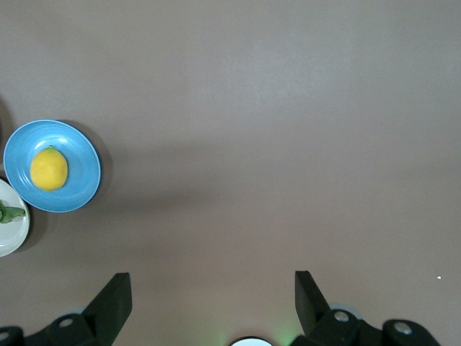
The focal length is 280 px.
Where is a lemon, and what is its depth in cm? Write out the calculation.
Pixel: (48, 166)
Opposite edges: (39, 151), (58, 188)
Apparent size = √((58 - 39)² + (188 - 151)²) = 42 px
True size ≈ 7.9 cm
Distance from the camera = focal length · true size / apparent size = 280 · 7.9 / 42 = 52.7 cm
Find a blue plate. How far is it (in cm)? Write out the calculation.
Pixel: (34, 136)
Opposite edges: (16, 130), (87, 201)
Apparent size = √((87 - 16)² + (201 - 130)²) = 100 px
True size ≈ 19.9 cm
Distance from the camera = focal length · true size / apparent size = 280 · 19.9 / 100 = 55.7 cm
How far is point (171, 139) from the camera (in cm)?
59.2
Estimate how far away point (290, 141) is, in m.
0.593
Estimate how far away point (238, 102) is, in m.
0.575
